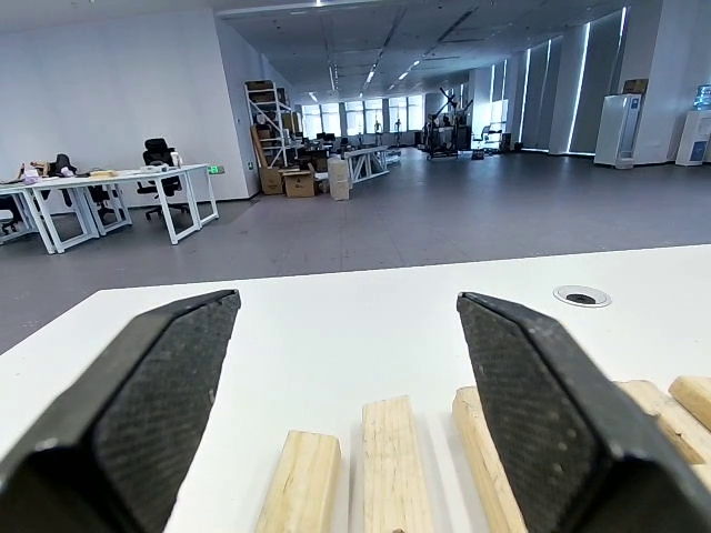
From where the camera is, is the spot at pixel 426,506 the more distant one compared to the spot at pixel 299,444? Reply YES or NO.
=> NO
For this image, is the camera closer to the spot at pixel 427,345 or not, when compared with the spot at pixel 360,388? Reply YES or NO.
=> NO
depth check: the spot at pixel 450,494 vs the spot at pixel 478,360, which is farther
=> the spot at pixel 450,494
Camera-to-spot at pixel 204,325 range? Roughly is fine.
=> roughly 3 in
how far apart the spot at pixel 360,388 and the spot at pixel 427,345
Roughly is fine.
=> roughly 4 in
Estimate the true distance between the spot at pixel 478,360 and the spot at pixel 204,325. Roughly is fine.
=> roughly 3 in
